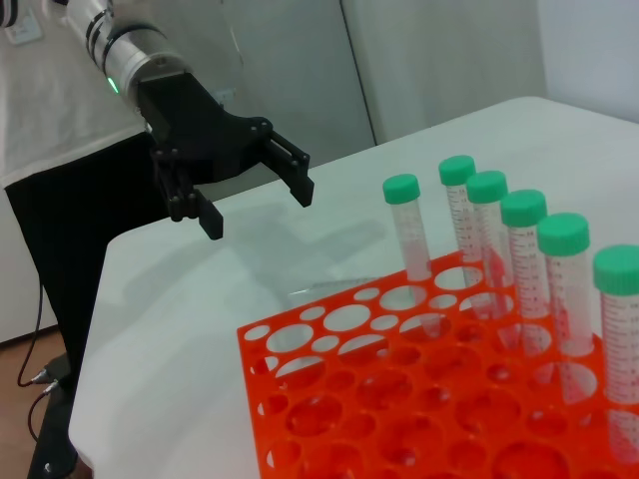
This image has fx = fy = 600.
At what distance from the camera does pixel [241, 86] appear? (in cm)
Pixel [241, 86] sits about 222.9 cm away.
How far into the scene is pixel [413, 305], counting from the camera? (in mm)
344 mm or so.
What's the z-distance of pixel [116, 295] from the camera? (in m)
That's 0.611 m.
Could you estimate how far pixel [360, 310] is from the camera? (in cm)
Roughly 35.7 cm.
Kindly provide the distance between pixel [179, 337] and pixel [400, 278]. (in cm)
Roughly 23.6 cm.
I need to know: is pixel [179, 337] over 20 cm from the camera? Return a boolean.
true
